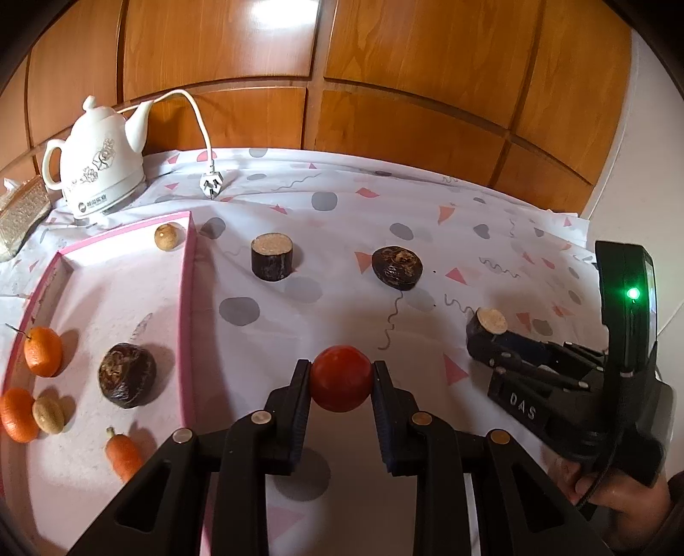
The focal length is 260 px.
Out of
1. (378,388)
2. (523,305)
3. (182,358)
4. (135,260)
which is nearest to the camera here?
(378,388)

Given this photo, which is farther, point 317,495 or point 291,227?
point 291,227

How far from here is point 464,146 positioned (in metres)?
0.396

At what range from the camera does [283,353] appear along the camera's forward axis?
0.544 ft

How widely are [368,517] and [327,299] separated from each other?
0.159 metres

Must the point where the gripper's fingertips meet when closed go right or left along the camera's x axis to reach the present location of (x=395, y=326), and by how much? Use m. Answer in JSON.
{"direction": "right", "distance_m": 0.044}

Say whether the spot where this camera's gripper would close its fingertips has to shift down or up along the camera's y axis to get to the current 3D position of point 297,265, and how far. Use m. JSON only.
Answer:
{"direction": "up", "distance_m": 0.064}

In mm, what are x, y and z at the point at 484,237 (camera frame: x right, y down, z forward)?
(211, -88, 335)

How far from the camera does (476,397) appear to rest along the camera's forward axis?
0.165m

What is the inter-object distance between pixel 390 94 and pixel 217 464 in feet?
1.607

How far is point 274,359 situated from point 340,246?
0.467 ft

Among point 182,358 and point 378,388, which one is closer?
point 378,388

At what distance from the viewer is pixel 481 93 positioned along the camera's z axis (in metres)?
0.312

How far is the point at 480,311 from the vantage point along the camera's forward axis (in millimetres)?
201

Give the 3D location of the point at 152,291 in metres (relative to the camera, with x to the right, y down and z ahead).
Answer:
(-0.156, -0.006, 0.178)

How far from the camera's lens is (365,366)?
0.357 feet

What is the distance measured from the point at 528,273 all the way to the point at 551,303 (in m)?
0.056

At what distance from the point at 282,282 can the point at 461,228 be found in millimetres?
263

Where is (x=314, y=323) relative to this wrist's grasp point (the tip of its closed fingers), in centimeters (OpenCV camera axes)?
(-1.8, -1.6, 5.8)

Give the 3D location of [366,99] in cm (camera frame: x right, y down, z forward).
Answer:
(4.4, -32.7, 34.0)

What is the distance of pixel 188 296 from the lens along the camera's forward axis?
169mm

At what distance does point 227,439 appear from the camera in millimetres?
65

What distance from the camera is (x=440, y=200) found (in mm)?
387

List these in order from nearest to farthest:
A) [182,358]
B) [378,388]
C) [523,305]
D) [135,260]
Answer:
[378,388], [182,358], [135,260], [523,305]

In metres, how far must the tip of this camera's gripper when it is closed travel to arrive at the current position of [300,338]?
0.053

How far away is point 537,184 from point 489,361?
1.768 feet

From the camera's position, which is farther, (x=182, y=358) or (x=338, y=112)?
(x=338, y=112)
